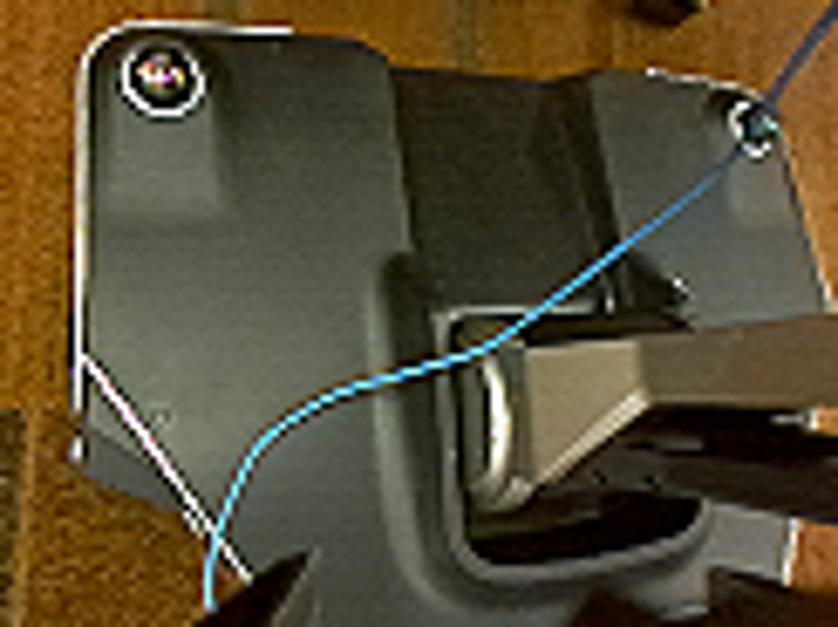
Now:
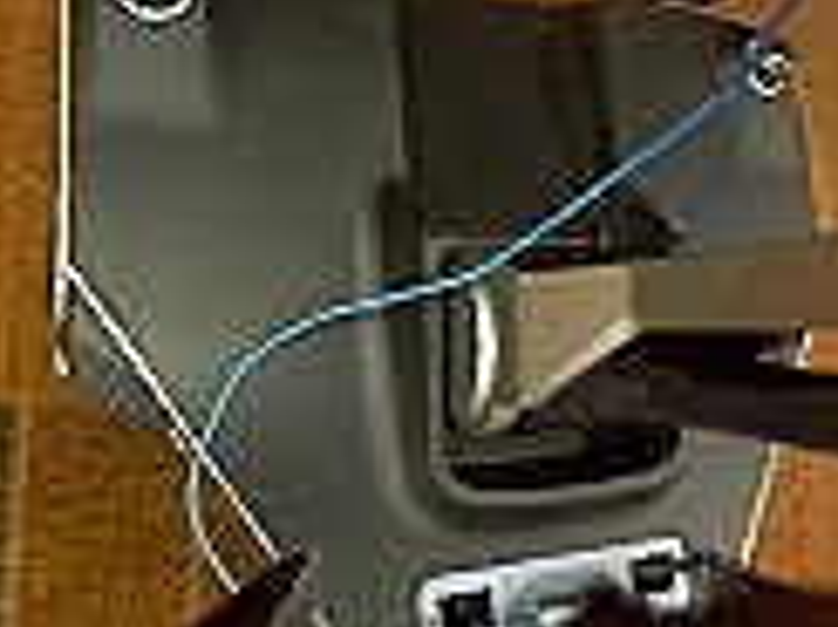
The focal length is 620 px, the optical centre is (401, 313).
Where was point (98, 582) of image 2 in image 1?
[106, 592]
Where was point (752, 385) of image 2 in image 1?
moved
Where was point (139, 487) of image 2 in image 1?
hidden
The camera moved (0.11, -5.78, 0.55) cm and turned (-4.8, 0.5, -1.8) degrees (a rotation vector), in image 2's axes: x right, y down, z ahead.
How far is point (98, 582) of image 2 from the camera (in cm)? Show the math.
In image 1: (106, 592)
Lens distortion: small
With the camera's turn undone = (106, 592) rotated by (4.8, -0.5, 1.8) degrees = (101, 524)
Shift in y = 524 - 582 = -58 px
Pixels from centre = 524 - 313 = 211 px
Depth = (focal length * move down - pixels from centre * move ahead) / shift = (620 * (-5.78) - 211 * 0.55) / (-58) = (-3583.6 - 116.05) / (-58) = -3699.65 / (-58) = 63.8 cm
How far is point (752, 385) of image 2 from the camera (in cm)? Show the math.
In image 1: it moved, so can't triangulate
Estimated depth ≈ 24.8 cm
